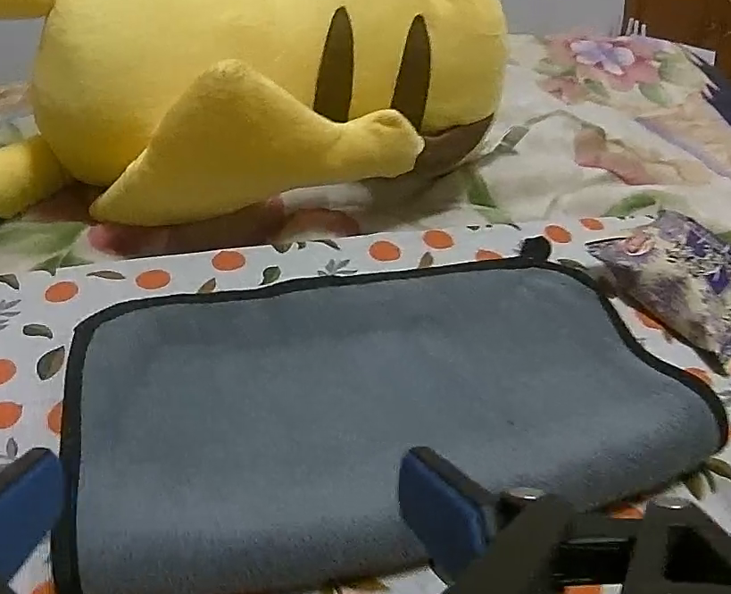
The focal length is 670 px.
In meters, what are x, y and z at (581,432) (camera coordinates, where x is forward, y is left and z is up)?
(0.282, -0.098, -0.059)

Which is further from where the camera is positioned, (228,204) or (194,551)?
(228,204)

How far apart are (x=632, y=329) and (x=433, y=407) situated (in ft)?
0.533

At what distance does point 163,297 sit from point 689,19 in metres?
1.667

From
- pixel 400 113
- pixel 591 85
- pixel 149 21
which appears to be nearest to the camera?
pixel 149 21

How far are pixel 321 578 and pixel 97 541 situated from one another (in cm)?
8.2

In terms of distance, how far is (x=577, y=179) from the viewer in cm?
59.4

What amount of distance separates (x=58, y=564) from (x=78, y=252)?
0.932 feet

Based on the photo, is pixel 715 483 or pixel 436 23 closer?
pixel 715 483

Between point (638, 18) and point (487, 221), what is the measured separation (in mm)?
1524

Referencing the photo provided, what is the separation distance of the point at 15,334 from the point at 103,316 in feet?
0.178

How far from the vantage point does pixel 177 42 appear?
40.8 centimetres

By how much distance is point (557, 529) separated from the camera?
94 mm

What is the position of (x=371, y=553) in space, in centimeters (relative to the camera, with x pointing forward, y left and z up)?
(23.3, -0.5, -9.4)

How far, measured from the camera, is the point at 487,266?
42.3cm

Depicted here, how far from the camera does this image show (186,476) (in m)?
0.245

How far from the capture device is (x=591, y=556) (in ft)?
0.310

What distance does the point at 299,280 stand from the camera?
1.239 feet

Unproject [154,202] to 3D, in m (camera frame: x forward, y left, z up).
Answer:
(0.420, 0.138, 0.063)

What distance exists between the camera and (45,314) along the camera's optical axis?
351 millimetres

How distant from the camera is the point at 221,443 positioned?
0.266m

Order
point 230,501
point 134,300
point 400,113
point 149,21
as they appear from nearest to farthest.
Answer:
point 230,501
point 134,300
point 149,21
point 400,113

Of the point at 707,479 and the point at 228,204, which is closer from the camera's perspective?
the point at 707,479
